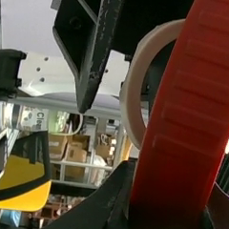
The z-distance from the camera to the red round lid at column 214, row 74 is 9.4 centimetres.
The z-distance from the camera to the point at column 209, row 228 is 7.9 centimetres.
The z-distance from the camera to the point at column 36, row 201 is 217.7 centimetres.
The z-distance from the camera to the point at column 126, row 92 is 13.5 centimetres.
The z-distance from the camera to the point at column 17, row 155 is 186.5 centimetres.
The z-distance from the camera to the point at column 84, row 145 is 488.5 centimetres.
